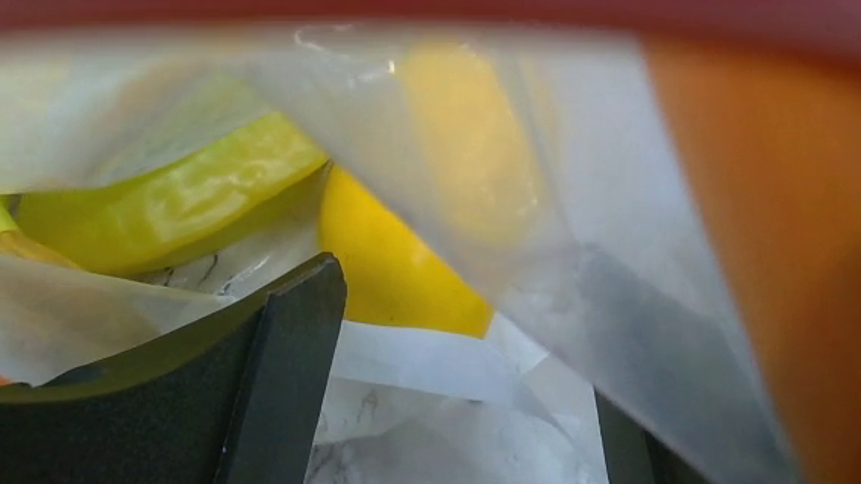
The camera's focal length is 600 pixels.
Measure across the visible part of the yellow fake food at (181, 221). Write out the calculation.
True size ≈ 2.8 cm
Edge pixels: (164, 168), (194, 258)
Apparent size = √((194 − 164)² + (258 − 168)²) = 95 px
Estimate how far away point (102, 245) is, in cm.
15.7
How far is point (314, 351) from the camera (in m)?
0.121
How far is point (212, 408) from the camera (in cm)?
7.6
